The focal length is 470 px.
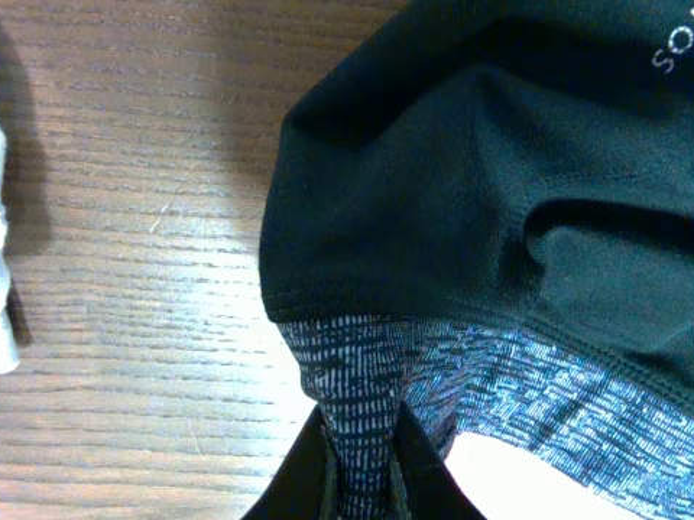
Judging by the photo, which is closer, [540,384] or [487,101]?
[487,101]

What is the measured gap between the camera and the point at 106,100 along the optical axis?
118 mm

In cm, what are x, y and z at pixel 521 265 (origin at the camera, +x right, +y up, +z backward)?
(4.7, -0.1, -12.4)

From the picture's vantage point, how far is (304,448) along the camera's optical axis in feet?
0.236

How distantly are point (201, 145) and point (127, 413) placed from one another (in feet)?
0.295

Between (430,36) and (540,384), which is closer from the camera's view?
(430,36)

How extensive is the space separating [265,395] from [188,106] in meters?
0.088

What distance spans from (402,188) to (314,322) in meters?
0.041

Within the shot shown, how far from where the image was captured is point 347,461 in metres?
0.075

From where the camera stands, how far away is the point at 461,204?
11.4 centimetres

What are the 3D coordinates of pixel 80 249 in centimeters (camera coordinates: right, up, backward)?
(-7.4, 0.3, -13.1)

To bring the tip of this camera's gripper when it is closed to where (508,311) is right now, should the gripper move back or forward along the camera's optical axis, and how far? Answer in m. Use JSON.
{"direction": "forward", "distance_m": 0.029}

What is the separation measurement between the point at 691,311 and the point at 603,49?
76 millimetres

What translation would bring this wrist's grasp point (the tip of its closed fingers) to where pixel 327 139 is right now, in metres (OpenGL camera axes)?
(-0.007, 0.062, -0.014)

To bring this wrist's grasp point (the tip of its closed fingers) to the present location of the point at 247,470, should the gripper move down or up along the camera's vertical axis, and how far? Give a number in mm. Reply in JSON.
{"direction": "down", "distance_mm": 38}

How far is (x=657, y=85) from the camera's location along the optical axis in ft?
0.357

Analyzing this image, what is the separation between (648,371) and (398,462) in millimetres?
113

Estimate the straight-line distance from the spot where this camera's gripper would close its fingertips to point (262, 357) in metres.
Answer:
0.058

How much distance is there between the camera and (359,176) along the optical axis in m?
0.107

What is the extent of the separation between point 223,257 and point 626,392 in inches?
5.08

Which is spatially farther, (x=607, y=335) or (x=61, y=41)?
(x=607, y=335)

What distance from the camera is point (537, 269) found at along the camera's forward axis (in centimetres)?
12.5

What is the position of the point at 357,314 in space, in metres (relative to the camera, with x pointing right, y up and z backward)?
(0.002, -0.010, -0.086)

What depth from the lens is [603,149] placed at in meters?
0.111

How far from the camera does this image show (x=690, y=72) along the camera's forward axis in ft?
0.355
